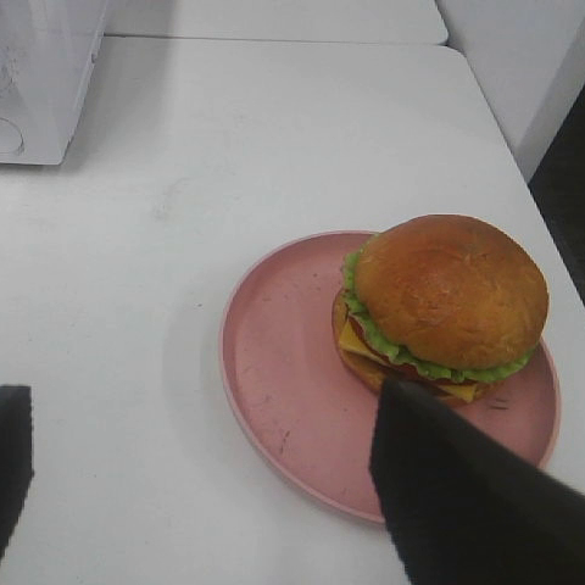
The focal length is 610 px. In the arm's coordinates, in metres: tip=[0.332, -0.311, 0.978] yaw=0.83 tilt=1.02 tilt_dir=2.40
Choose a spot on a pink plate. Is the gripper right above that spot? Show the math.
Pink plate: at (290, 378)
Going straight down, the gripper lands: below the image
Gap right in the image ≈ 0.064 m
Gap up in the image ≈ 0.134 m
Image right, in the arm's axes = (cos(yaw), sin(yaw)) = (cos(0.83), sin(0.83)) = (0.675, 0.738)
Image up, in the arm's axes = (-sin(yaw), cos(yaw)) = (-0.738, 0.675)
Move = gap right × image right + gap up × image up = 0.064 × (0.675, 0.738) + 0.134 × (-0.738, 0.675) = (-0.056, 0.138) m
New position = tip + move = (0.332, -0.311) + (-0.056, 0.138) = (0.276, -0.173) m
Distance to move = √((-0.056)² + 0.138²) = 0.149 m
Lined up (within 0.02 m)? 0.149 ≥ 0.02, so no
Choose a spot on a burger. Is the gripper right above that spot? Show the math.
Burger: at (446, 306)
Going straight down, the gripper lands: below the image
Gap right in the image ≈ 0.132 m
Gap up in the image ≈ 0.130 m
Image right, in the arm's axes = (cos(yaw), sin(yaw)) = (cos(0.83), sin(0.83)) = (0.675, 0.738)
Image up, in the arm's axes = (-sin(yaw), cos(yaw)) = (-0.738, 0.675)
Move = gap right × image right + gap up × image up = 0.132 × (0.675, 0.738) + 0.130 × (-0.738, 0.675) = (-0.007, 0.185) m
New position = tip + move = (0.332, -0.311) + (-0.007, 0.185) = (0.325, -0.126) m
Distance to move = √((-0.007)² + 0.185²) = 0.185 m
Lined up (within 0.02 m)? 0.185 ≥ 0.02, so no
